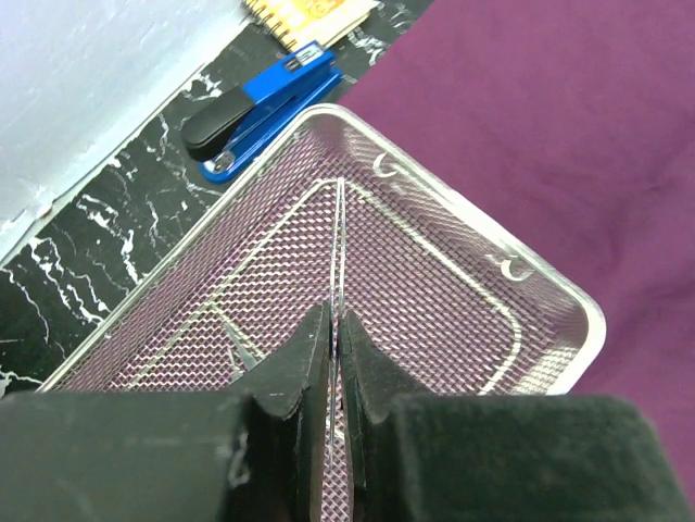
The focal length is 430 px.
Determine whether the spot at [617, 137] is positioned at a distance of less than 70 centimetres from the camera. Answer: yes
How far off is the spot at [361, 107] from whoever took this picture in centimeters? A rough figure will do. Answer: 37 centimetres
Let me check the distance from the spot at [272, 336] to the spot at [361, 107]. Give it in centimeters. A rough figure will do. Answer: 21 centimetres
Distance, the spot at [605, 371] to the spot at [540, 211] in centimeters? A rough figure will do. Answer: 13 centimetres
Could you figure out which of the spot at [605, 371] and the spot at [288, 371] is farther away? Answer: the spot at [605, 371]
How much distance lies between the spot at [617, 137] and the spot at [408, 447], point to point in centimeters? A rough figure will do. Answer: 40 centimetres
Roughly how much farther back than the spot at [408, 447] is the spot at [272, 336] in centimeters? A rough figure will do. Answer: 31 centimetres
